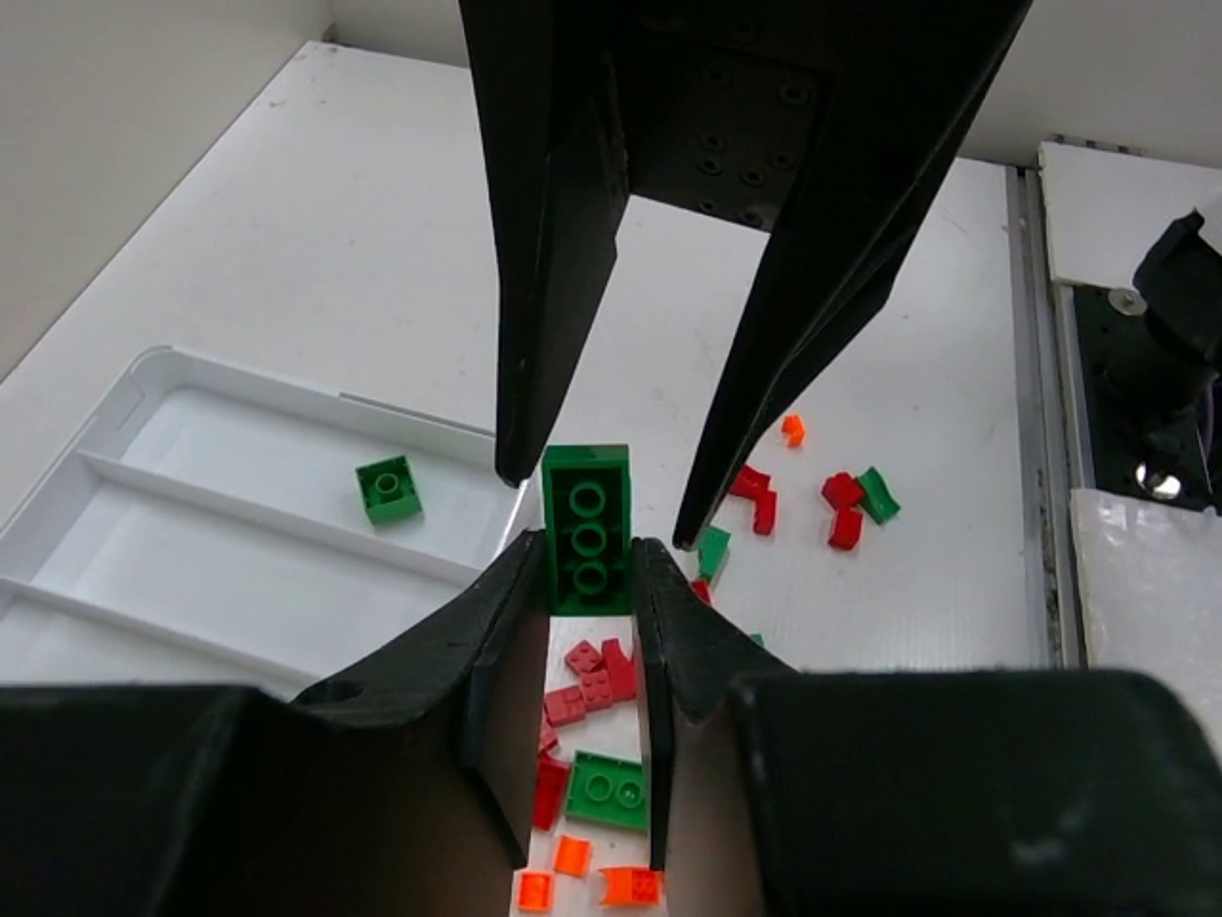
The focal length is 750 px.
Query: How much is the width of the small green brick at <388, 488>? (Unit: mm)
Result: Around 31mm, I'd say.
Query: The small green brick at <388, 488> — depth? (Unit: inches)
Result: Depth: 18.1in.
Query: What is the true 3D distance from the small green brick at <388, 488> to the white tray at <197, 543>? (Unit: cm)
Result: approx 11.7cm
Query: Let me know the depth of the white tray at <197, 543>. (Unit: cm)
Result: Somewhere near 44.5cm.
